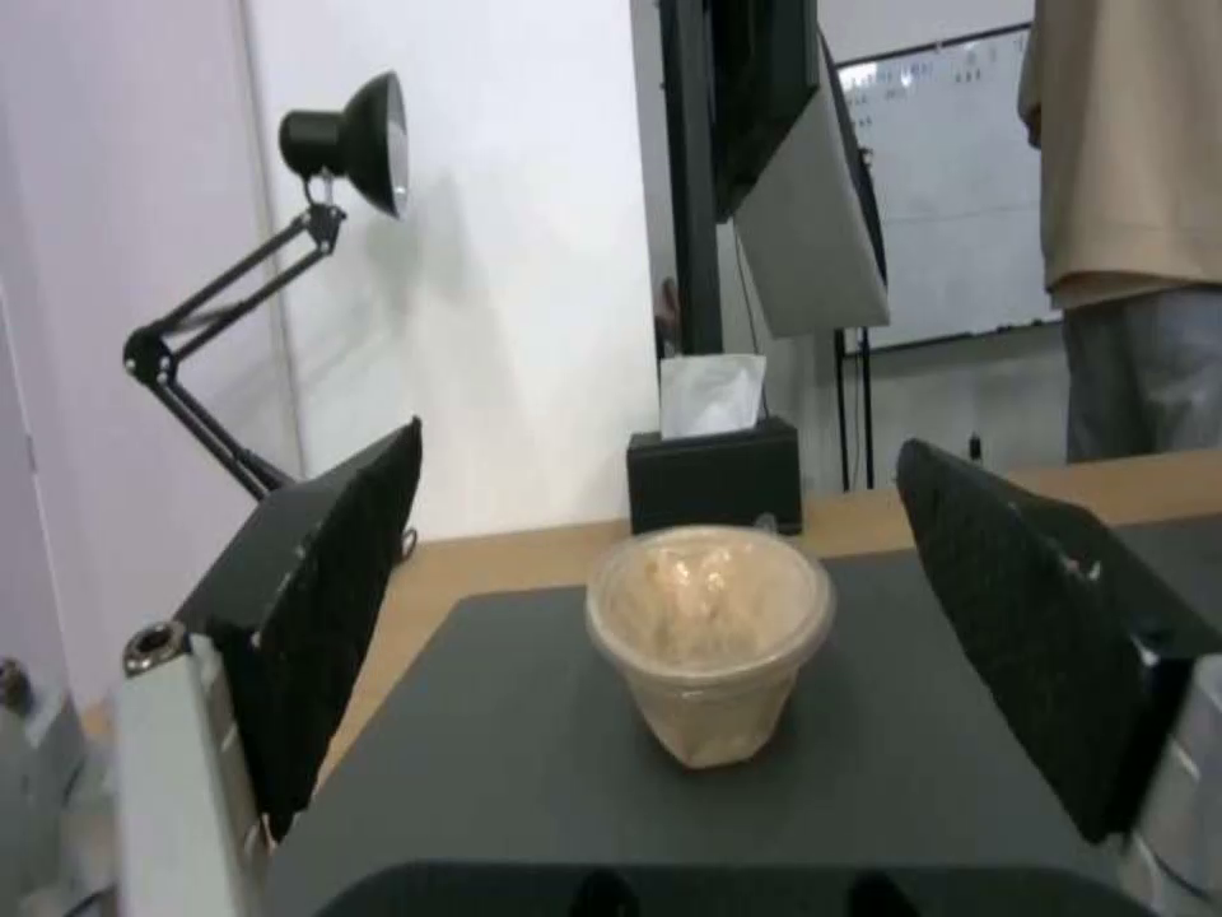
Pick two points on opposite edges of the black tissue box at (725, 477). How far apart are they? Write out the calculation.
True size ≈ 19.8 cm
Edge pixels: (630, 481), (800, 475)
Apparent size = sqrt((800 - 630)^2 + (481 - 475)^2) = 170 px
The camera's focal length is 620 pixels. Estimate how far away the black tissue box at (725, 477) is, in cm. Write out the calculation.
Distance = focal length * true size / apparent size = 620 * 19.8 / 170 = 72.2 cm
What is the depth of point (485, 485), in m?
0.911
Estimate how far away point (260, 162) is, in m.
0.871
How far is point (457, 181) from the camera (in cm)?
87.3
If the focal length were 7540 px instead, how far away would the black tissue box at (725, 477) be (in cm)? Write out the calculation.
Distance = focal length * true size / apparent size = 7540 * 19.8 / 170 = 878.2 cm
